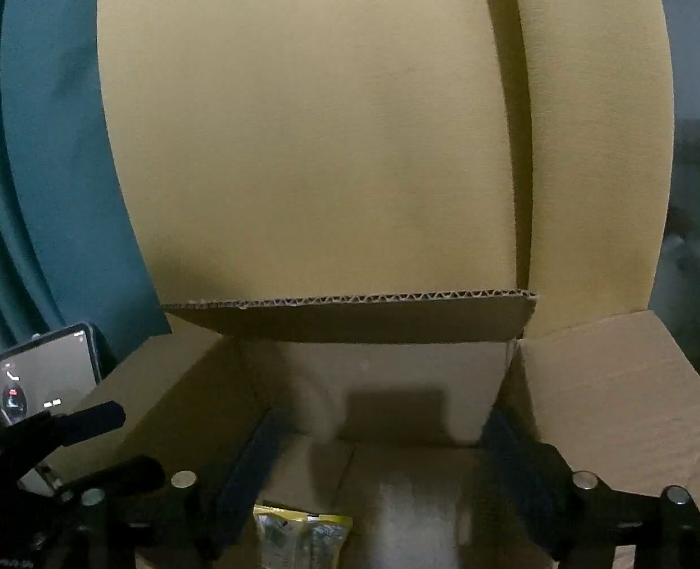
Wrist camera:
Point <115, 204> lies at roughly 307 millimeters from the camera.
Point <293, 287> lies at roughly 276 millimeters from the camera.
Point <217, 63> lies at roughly 197 millimeters from the camera.
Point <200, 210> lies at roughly 258 millimeters from the camera.
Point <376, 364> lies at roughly 285 millimeters from the camera.
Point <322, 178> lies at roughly 228 millimeters from the camera.
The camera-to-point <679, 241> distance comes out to 337 millimeters.
